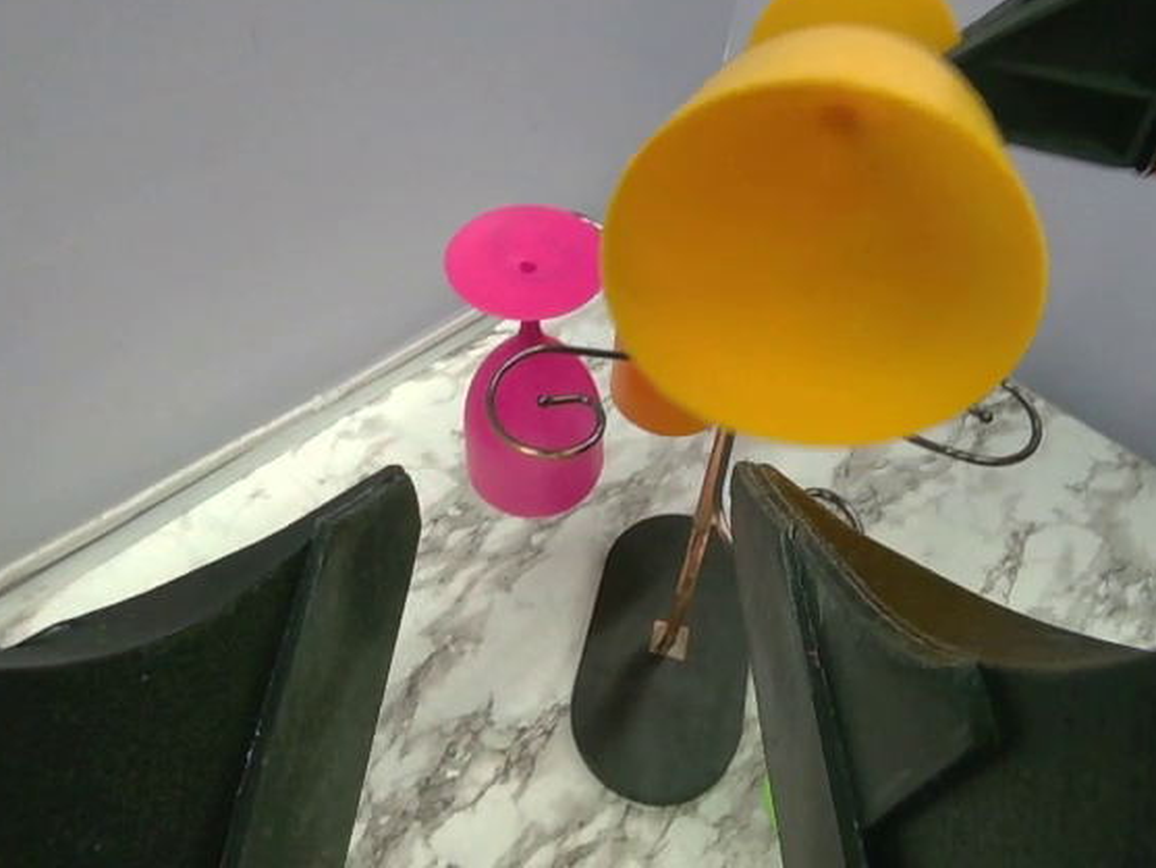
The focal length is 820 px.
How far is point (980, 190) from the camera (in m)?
0.144
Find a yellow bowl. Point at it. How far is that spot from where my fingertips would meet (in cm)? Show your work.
Where the fingertips would meet: pixel (572, 482), depth ~ 14.9 cm
Yellow bowl: pixel (827, 250), depth ~ 16.9 cm
Forward = object depth - fingertip depth = 16.9 - 14.9 = 2.0 cm
Right of the fingertips ~ 5.2 cm
Down from the fingertips ~ -4.6 cm
Straight-line distance = sqrt(forward**2 + right**2 + down**2) = sqrt(2.0**2 + 5.2**2 + (-4.6)**2) = 7.2 cm
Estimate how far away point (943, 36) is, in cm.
27.3
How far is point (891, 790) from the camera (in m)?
0.070
